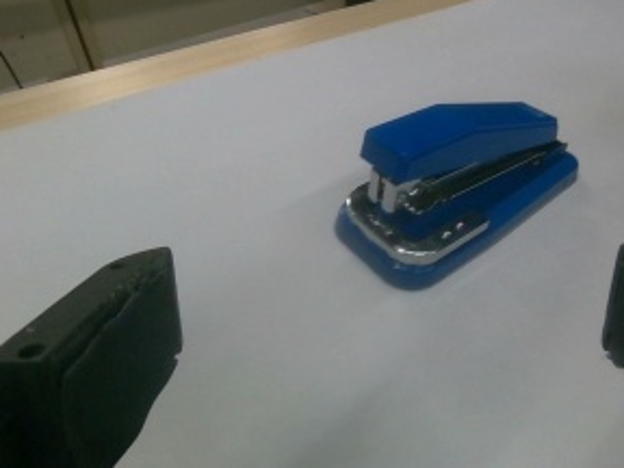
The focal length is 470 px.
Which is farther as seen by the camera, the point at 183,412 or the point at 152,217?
the point at 152,217

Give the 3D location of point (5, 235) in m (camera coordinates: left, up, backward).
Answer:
(0.142, -0.001, -0.227)

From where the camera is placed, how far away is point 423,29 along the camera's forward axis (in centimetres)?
39.7

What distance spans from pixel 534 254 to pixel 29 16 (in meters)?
1.370

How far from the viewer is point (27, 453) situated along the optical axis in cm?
6.3

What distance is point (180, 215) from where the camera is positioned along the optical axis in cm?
23.3

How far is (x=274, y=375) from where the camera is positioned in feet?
0.558

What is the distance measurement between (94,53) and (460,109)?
1379 mm

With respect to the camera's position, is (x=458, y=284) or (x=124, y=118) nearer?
(x=458, y=284)

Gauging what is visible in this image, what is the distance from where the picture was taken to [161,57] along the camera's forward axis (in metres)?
0.414

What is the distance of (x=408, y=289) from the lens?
0.639 feet

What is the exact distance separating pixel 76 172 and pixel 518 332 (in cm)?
23.4

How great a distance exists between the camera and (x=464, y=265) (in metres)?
0.204

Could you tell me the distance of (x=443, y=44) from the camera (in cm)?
37.4

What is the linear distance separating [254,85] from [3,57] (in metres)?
1.133

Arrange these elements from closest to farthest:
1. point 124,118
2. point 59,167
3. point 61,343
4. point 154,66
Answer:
point 61,343 < point 59,167 < point 124,118 < point 154,66

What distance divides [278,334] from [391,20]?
0.391 meters

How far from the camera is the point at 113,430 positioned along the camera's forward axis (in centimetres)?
7.2

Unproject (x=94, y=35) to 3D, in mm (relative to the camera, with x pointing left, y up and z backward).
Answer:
(582, 534, -1305)

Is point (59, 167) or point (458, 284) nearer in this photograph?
point (458, 284)

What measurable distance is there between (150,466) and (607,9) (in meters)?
0.513

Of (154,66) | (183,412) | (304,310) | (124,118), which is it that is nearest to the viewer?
(183,412)

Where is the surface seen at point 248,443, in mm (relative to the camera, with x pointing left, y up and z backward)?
(20, -68, -153)
